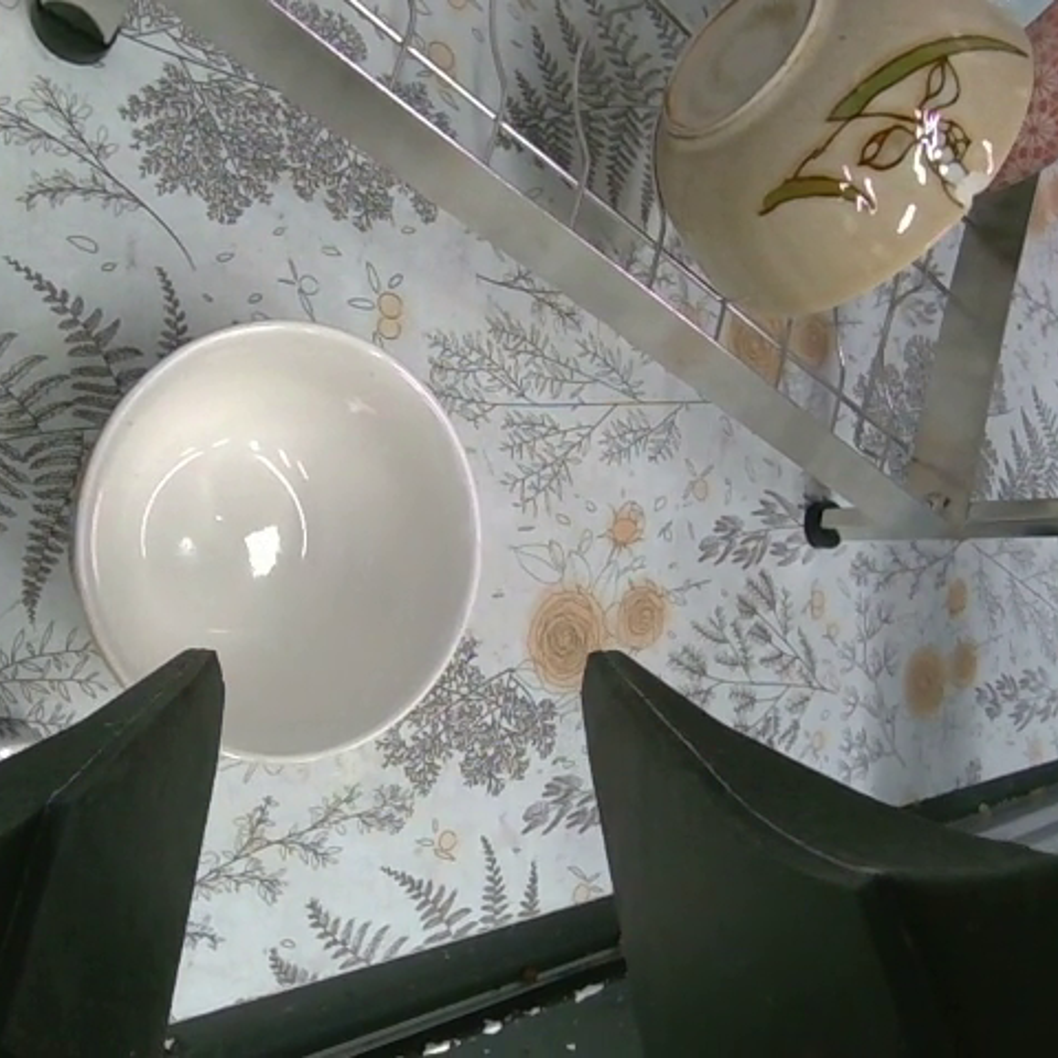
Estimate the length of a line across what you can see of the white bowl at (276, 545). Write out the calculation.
Real size ≈ 11.2 cm
Edge pixels: (110, 419), (450, 653)
Size in pixels = √((450 − 110)² + (653 − 419)²) = 413 px
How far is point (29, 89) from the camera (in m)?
0.267
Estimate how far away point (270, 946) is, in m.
0.309
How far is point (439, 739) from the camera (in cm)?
34.4
